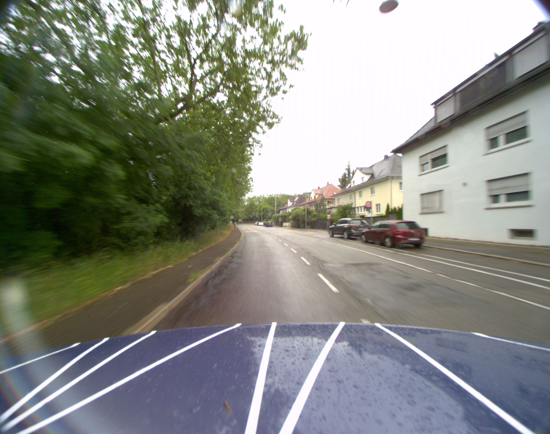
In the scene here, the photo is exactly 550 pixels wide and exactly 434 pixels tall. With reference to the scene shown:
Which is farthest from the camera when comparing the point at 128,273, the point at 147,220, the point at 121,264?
the point at 121,264

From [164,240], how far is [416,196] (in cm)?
1812

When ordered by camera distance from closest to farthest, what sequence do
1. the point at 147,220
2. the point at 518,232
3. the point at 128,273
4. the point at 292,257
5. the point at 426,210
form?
the point at 128,273 → the point at 147,220 → the point at 292,257 → the point at 518,232 → the point at 426,210

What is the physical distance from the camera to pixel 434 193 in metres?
14.4

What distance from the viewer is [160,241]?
1015 cm

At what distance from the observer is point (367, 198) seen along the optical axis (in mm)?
33443

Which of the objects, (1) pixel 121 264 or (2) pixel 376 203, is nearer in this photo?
(1) pixel 121 264

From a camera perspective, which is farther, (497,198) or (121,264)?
(497,198)

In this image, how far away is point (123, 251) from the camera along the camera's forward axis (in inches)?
295

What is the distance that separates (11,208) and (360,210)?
1492 inches

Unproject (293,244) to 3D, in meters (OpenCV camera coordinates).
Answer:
(1.29, 1.90, 13.64)

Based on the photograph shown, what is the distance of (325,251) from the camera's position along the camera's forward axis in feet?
33.8

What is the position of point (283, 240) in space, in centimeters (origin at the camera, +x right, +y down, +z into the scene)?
(76, 198, 1701)

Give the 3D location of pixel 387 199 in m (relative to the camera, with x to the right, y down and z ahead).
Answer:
(16.02, -2.41, 28.58)

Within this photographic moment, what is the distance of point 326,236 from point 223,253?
11.9 m

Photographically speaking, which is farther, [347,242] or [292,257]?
[347,242]

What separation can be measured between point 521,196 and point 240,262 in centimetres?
1364

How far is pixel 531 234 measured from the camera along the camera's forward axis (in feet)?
31.2

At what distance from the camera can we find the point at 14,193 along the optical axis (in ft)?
16.0

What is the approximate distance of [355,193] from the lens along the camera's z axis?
37333 mm

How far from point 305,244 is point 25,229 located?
12099 millimetres

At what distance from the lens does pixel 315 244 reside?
13.4 meters

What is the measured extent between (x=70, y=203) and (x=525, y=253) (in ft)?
51.1
